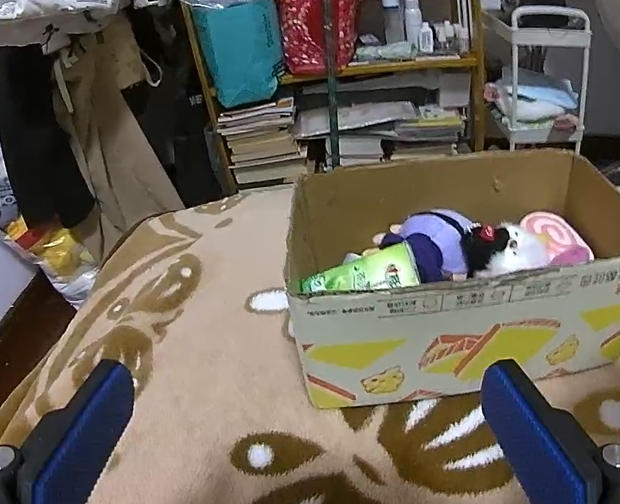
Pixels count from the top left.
I need to know: is the wooden shelf at (409, 65) nearer the camera than the open cardboard box at (471, 338) is? (yes/no)
no

The pink swirl roll cushion at (555, 236) closer than the beige patterned blanket at (187, 345)? (yes/no)
yes

In this image, which is closer: the green soft pack at (364, 272) or the purple plush at (432, 239)?
green soft pack

the small white cart at (541, 83) vs pixel (617, 179), which is further away
pixel (617, 179)

What's the depth to pixel (227, 299) (centimetres)? Leave out the unit.
41.3

